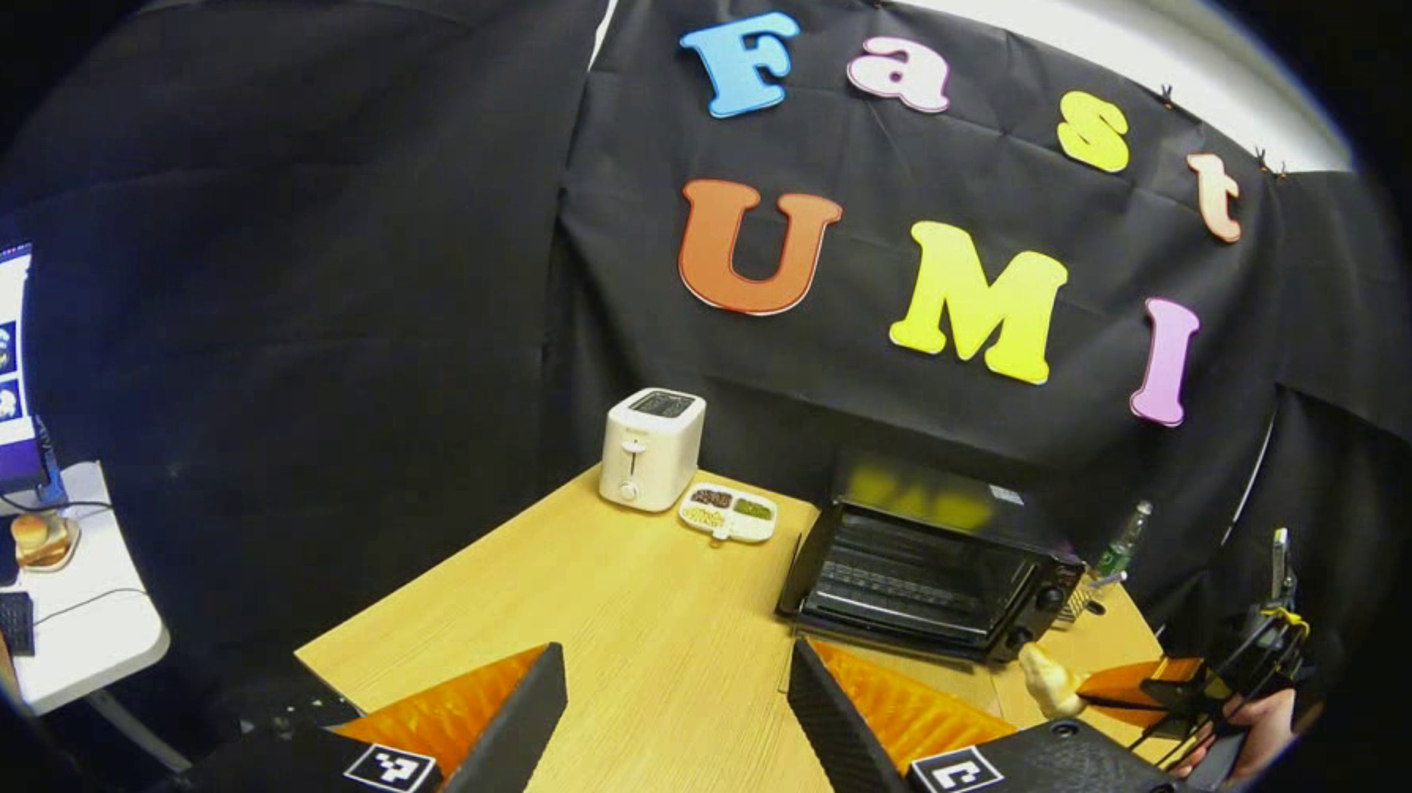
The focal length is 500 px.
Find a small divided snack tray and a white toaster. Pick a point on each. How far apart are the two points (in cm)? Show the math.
Small divided snack tray: pixel (728, 511), depth ≈ 79.3 cm
White toaster: pixel (657, 416), depth ≈ 73.0 cm
Offset across the image ≈ 19.9 cm
Depth offset = 79.3 − 73.0 = 6.3 cm
Distance = √(offset across the image² + depth offset²) = √(19.9² + 6.3²) = 20.9 cm
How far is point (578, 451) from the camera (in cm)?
113.1
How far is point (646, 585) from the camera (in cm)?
57.8
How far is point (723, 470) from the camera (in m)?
1.052
